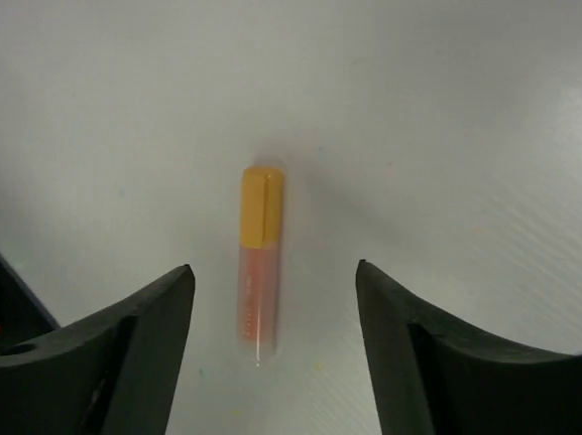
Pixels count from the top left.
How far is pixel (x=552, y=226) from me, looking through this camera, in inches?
The depth is 7.0 in.
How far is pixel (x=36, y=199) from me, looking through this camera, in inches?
The depth is 13.0 in.
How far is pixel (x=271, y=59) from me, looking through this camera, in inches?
The depth is 9.0 in.
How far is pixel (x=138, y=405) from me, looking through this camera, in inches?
The depth is 3.7 in.
